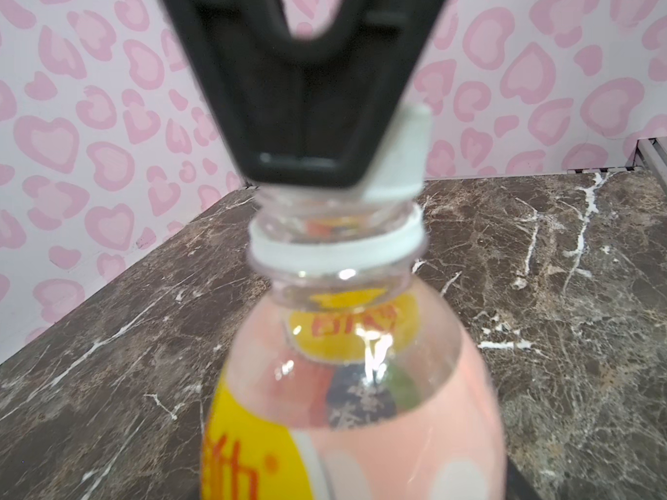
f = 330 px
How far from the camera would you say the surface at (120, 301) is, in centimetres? 47.9 centimetres.
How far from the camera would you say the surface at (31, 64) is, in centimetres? 48.9 centimetres.
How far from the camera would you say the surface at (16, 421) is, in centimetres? 34.6 centimetres.
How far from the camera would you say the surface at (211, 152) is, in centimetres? 72.4 centimetres.
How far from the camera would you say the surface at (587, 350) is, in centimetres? 22.5 centimetres.
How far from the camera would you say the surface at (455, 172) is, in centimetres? 58.2 centimetres.
